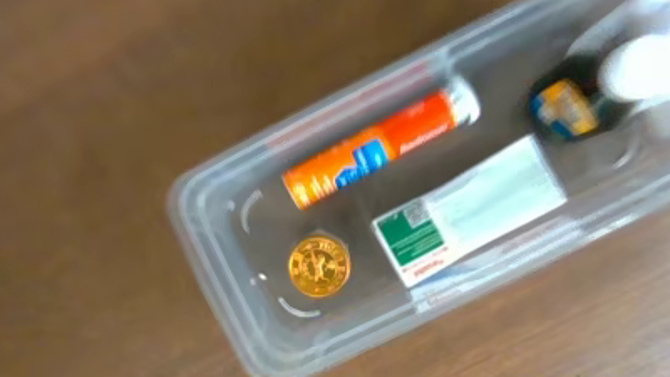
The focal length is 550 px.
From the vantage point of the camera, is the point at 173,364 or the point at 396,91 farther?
the point at 173,364

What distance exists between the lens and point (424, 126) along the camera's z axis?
379 mm

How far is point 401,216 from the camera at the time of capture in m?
0.375

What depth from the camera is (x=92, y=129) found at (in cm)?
41.4

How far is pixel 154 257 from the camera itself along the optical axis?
405 mm

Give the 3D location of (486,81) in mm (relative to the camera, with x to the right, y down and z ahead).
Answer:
(110, -78, 409)

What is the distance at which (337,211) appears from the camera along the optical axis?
40.4 centimetres

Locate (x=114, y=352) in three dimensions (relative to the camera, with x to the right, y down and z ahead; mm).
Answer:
(-169, 125, 400)

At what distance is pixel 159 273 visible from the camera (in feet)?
1.324

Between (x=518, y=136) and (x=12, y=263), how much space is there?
39.6 centimetres

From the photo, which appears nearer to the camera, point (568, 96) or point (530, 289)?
point (568, 96)

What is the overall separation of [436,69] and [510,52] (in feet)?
0.259

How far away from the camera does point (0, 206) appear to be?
411 mm

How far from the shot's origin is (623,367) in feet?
1.281

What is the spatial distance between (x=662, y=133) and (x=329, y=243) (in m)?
0.248

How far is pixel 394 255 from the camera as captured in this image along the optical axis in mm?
373

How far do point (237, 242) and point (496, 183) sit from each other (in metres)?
0.190

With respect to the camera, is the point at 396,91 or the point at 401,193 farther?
the point at 401,193

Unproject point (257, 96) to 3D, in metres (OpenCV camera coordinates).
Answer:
(-0.059, -0.069, 0.412)

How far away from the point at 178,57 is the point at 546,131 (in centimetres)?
27.6

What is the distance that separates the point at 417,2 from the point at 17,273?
1.213ft
